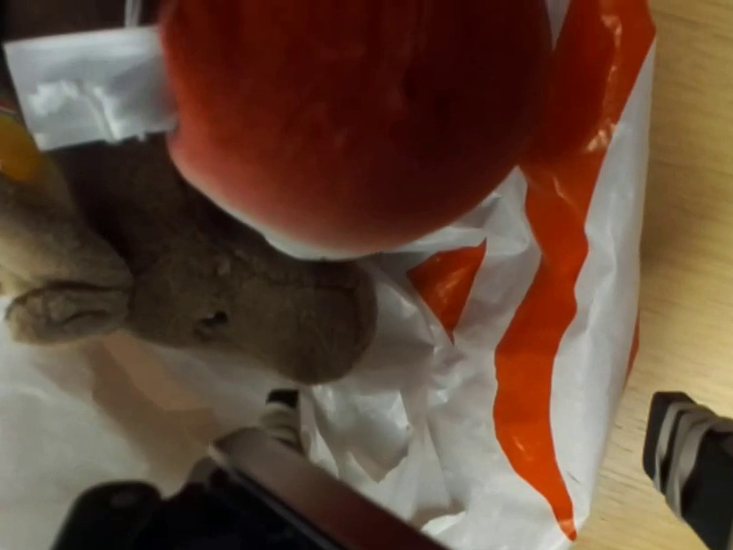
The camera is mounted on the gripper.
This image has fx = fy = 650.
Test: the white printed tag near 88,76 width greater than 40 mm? no
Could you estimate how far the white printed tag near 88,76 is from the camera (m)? 0.108 m
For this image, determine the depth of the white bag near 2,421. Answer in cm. 15.3 cm
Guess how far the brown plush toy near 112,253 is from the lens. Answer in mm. 147 mm
